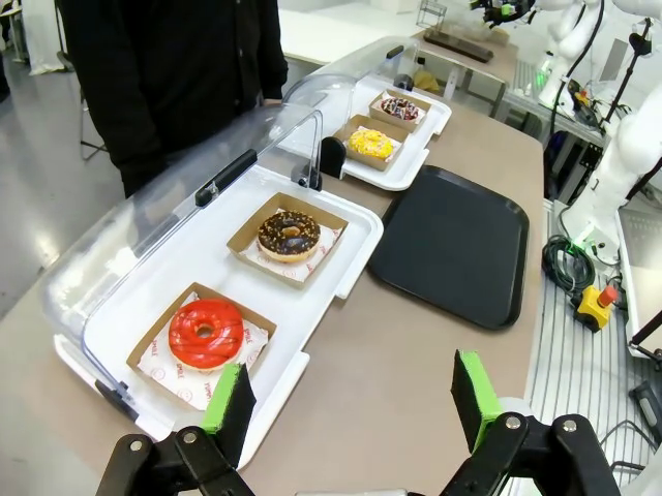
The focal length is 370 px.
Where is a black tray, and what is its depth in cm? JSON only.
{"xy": [452, 245], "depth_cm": 61.2}
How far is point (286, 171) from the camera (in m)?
0.635
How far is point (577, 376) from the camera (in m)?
0.565
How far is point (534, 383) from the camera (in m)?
0.542
